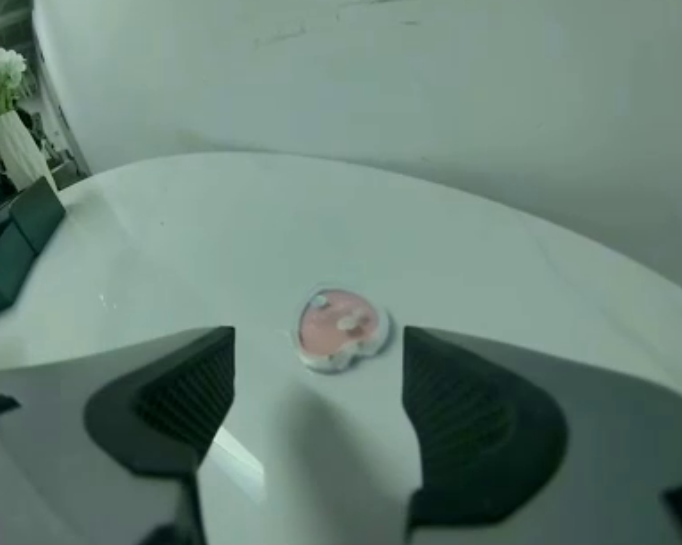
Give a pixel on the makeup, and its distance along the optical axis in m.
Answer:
(341,330), 0.157 m

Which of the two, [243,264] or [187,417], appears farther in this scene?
[243,264]

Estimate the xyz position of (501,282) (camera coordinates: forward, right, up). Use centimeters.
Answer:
(16.6, 10.3, -1.0)

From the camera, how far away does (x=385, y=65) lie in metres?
0.208

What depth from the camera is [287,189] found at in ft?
0.940

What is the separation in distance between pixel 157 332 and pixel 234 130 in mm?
364

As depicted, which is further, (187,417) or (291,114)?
(291,114)

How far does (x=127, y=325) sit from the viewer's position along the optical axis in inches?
6.76

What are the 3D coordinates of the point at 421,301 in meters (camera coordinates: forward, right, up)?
(0.166, 0.049, -0.019)

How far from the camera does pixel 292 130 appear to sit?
32.6 centimetres

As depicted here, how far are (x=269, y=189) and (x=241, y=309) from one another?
0.554ft

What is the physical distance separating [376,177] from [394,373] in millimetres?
211

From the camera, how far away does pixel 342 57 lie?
0.725 feet

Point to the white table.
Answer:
(584, 280)

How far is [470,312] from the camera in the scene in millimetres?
156

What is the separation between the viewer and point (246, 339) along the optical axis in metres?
0.161

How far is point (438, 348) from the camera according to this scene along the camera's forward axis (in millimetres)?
82

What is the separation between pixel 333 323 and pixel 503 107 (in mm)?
224

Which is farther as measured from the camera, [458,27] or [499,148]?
[499,148]
